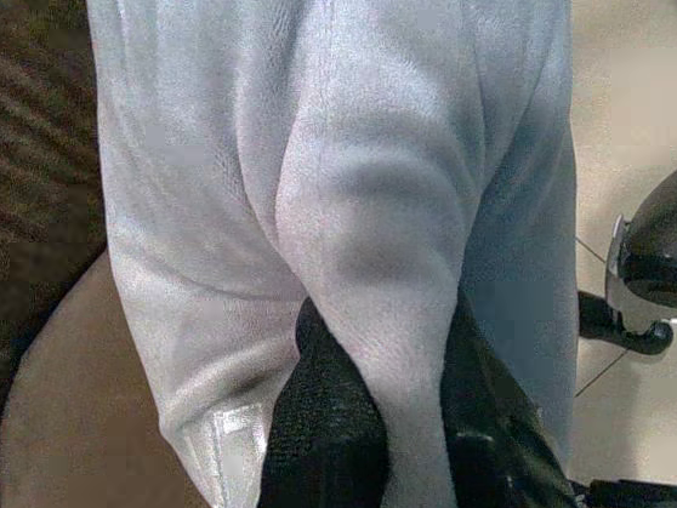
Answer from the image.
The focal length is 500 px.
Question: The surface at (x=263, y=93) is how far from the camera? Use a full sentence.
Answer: The distance between the lens and the surface at (x=263, y=93) is 8 cm.

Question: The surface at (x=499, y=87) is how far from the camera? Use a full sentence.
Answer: The distance between the lens and the surface at (x=499, y=87) is 8 cm.

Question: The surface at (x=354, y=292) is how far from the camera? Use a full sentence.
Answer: The distance between the lens and the surface at (x=354, y=292) is 6 cm.

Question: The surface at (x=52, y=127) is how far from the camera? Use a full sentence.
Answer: The distance between the lens and the surface at (x=52, y=127) is 46 cm.

